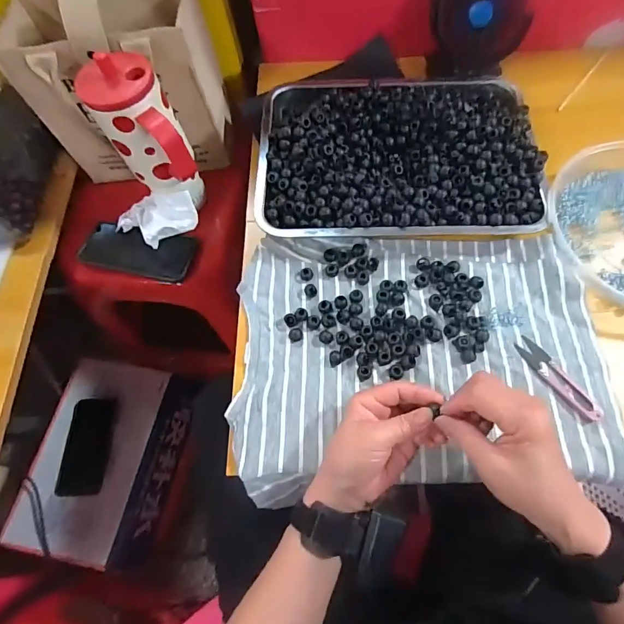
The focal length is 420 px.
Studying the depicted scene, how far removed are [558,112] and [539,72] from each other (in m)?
0.078

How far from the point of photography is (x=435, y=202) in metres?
0.477

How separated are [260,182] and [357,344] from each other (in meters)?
0.228

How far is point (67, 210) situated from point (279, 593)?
0.617 metres

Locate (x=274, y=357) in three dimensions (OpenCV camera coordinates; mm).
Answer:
(-40, 49, 469)

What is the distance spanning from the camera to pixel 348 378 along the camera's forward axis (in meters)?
0.453

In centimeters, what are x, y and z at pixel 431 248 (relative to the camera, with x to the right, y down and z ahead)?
(14.4, -7.7, 49.9)

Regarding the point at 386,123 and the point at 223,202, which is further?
the point at 223,202

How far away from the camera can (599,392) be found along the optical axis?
41.7 centimetres

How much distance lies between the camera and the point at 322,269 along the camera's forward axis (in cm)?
50.2

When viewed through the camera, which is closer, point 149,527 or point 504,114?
point 504,114

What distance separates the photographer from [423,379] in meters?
0.442

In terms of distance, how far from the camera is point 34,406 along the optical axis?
2.842ft

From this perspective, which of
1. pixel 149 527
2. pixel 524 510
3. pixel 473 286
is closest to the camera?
pixel 524 510

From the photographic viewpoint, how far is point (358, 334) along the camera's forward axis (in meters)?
0.461

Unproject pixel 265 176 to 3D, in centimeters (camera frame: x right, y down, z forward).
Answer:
(-5.5, -16.5, 51.1)

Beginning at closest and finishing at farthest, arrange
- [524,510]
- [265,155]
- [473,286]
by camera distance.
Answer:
1. [524,510]
2. [473,286]
3. [265,155]

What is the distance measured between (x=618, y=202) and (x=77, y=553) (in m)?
0.946

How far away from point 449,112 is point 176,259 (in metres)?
0.436

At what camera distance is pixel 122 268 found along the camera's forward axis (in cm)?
63.0

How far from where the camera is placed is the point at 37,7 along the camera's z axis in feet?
1.841

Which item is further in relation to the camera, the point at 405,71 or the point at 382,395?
the point at 405,71

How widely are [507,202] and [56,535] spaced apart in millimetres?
865
